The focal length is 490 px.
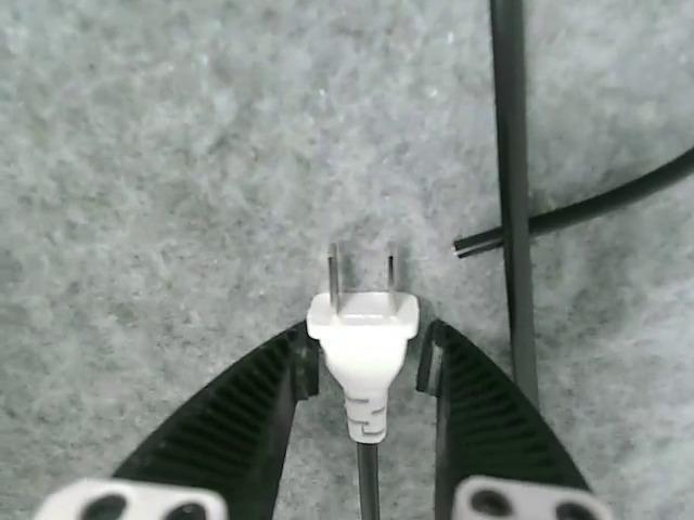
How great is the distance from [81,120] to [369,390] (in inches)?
3.29

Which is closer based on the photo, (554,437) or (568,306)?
(554,437)

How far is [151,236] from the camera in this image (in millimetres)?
109

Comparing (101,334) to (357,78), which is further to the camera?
(101,334)

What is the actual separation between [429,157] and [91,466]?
12.8cm

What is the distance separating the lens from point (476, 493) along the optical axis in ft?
0.24

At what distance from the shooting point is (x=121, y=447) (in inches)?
5.42

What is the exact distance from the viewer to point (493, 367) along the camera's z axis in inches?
4.07

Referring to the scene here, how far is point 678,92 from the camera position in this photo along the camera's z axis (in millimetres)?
94

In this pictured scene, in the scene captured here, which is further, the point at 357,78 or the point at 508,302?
the point at 508,302

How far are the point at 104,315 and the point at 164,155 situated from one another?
0.04 meters

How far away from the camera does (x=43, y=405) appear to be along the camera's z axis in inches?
5.15

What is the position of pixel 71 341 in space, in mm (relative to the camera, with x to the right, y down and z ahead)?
(-71, 20, 122)

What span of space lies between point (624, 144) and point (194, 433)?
3.91 inches

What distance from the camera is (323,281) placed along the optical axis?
11.4 cm

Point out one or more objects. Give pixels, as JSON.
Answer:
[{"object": "black cable", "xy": [511, 163]}]

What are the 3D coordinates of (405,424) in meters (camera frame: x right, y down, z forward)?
(0.013, 0.045, 0.133)

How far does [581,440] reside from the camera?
134 millimetres
